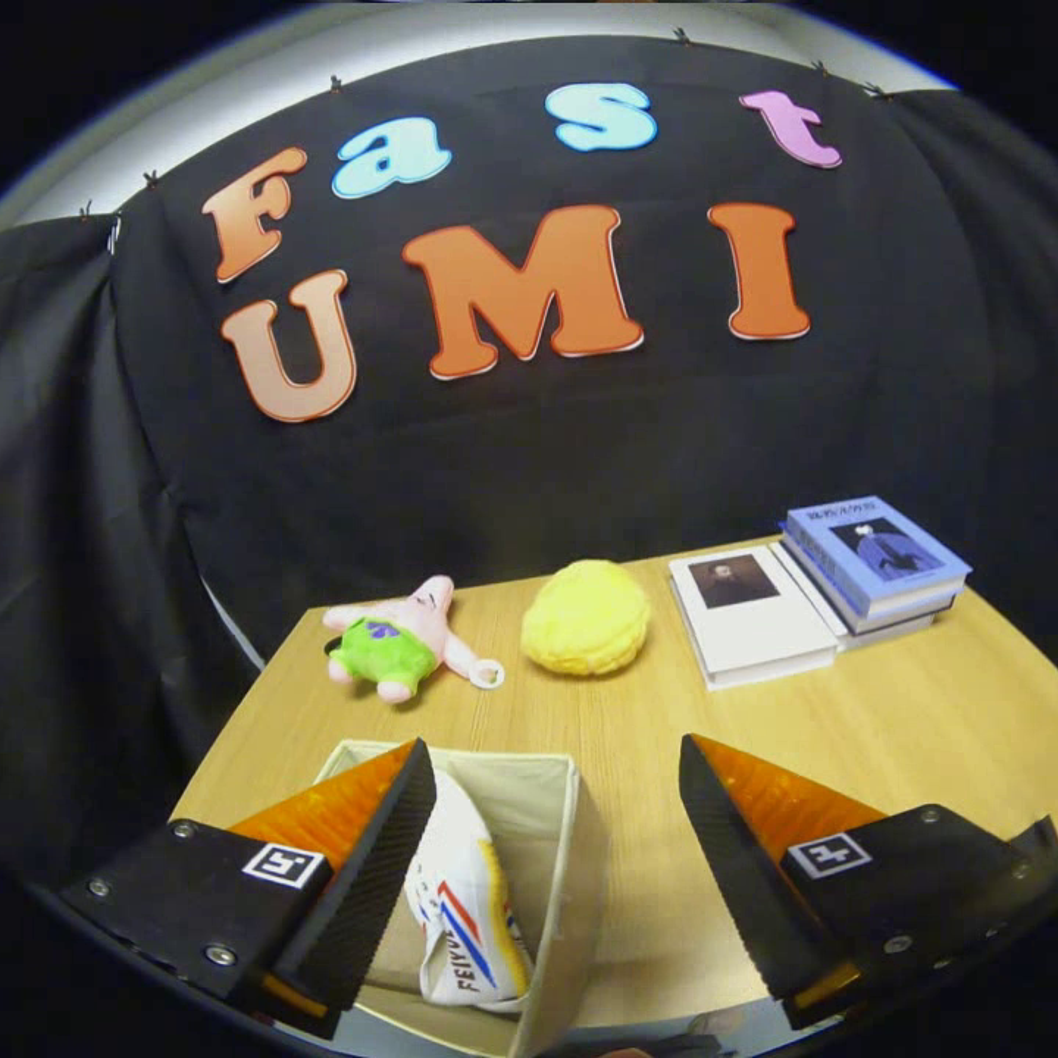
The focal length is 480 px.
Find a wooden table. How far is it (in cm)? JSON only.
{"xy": [923, 720], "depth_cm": 35.2}
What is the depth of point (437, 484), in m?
0.839
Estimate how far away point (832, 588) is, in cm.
52.7
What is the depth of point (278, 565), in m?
0.945
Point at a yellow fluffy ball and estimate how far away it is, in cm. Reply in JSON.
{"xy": [585, 616], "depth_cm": 52.7}
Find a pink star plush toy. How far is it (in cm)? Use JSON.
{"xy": [401, 637], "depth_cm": 56.5}
